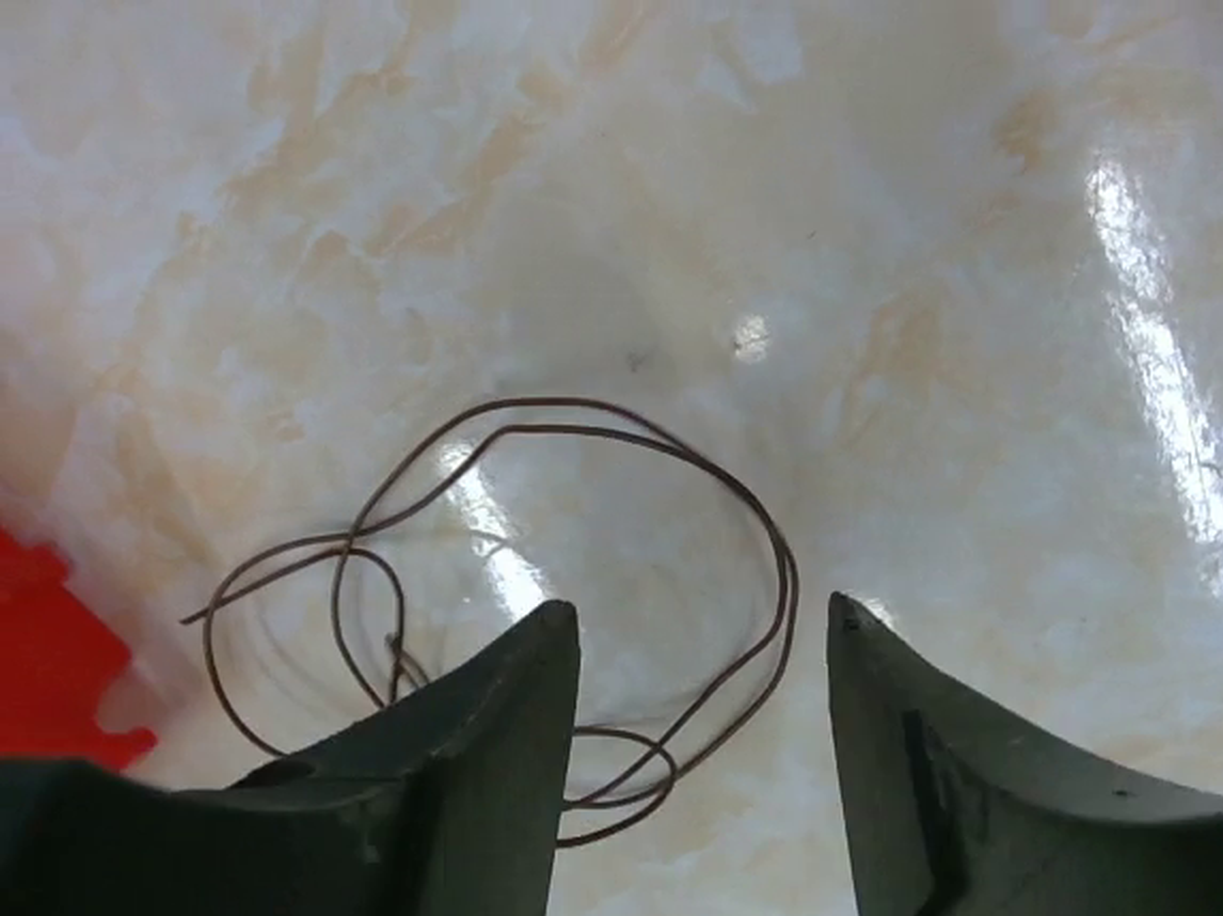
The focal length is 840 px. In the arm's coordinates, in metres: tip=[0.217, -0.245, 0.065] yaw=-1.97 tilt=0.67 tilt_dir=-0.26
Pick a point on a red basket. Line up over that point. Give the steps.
Red basket: pixel (58, 656)
Spot straight below the gripper: (725, 547)
Offset right in the image ≈ -0.169 m
Offset up in the image ≈ -0.028 m
Image right, in the arm's axes = (cos(yaw), sin(yaw)) = (cos(-1.97), sin(-1.97)) = (-0.389, -0.921)
Image up, in the arm's axes = (-sin(yaw), cos(yaw)) = (0.921, -0.389)
Move = offset right · image right + offset up · image up = -0.169 · (-0.389, -0.921) + (-0.028) · (0.921, -0.389) = (0.040, 0.167) m
New position = tip + move = (0.217, -0.245) + (0.040, 0.167) = (0.257, -0.078) m
Distance to move = √(0.040² + 0.167²) = 0.172 m
Lined up before the move (within 0.02 m)? 0.172 ≥ 0.02, so no
